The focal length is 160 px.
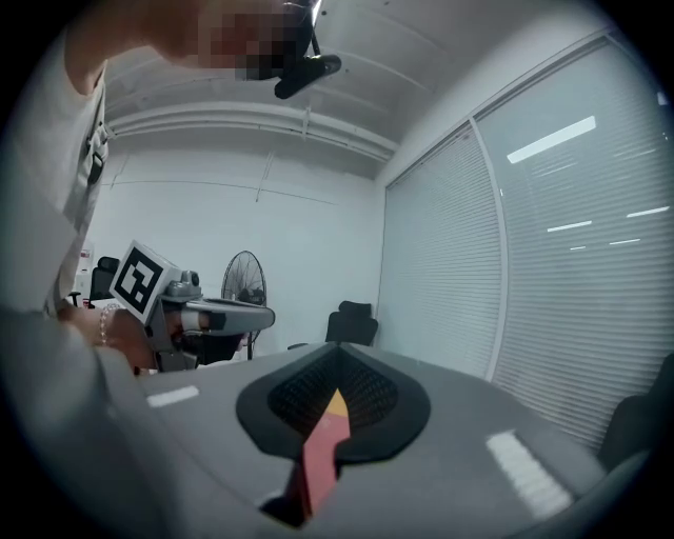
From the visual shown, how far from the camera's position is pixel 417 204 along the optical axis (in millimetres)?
1195

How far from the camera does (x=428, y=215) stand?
3.535 feet

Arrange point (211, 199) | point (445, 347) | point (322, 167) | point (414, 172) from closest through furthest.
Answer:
1. point (445, 347)
2. point (414, 172)
3. point (211, 199)
4. point (322, 167)

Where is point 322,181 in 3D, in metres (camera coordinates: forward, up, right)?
(1.814, 1.049, -0.191)

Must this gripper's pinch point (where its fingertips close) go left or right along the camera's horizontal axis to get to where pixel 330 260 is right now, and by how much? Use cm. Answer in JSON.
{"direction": "left", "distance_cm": 8.4}

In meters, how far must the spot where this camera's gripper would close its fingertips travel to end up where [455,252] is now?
1.031

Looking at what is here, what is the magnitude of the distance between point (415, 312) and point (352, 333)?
2.212 ft

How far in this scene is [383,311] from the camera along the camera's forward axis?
57.66 inches

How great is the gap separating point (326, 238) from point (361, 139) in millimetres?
1199

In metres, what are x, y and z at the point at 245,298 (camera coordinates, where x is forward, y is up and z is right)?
(1.198, -0.263, -0.766)

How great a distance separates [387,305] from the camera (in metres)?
1.438

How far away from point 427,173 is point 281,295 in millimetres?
1766

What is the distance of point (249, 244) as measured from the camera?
1.546 metres

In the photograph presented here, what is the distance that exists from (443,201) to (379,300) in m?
1.063

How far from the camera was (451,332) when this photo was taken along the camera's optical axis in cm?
77.7

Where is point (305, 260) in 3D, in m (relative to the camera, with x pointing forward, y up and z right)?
(1.689, 0.067, -0.349)

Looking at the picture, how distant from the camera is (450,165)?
869mm

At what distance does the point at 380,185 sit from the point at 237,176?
172.9cm

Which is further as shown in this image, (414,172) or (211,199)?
(211,199)

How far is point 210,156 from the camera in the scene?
1.449 metres

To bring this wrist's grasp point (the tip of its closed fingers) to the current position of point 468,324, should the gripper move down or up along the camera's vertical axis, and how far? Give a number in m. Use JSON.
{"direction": "down", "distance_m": 0.259}

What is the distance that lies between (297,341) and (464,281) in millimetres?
1594

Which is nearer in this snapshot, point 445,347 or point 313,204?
point 445,347

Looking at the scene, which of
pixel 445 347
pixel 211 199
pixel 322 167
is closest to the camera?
pixel 445 347

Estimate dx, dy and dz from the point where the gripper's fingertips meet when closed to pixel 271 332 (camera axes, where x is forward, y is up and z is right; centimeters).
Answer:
(142.0, -63.4, -69.7)

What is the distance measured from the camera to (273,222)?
1628mm
